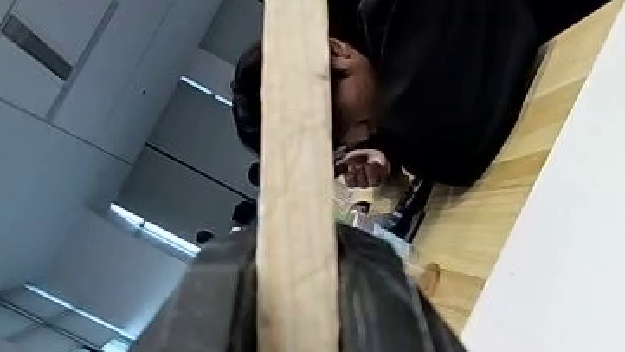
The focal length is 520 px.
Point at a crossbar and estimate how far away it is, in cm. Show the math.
Pixel: (296, 82)
Edge pixels: (261, 132), (332, 131)
Size in the image = √((332 - 261)² + (132 - 131)²) = 71 px
Actual size ≈ 1.2 cm
Distance from the camera = focal length · actual size / size in the image = 520 · 1.2 / 71 = 8.8 cm
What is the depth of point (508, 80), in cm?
64.7
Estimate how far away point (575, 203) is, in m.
0.385
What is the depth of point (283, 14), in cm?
9.5
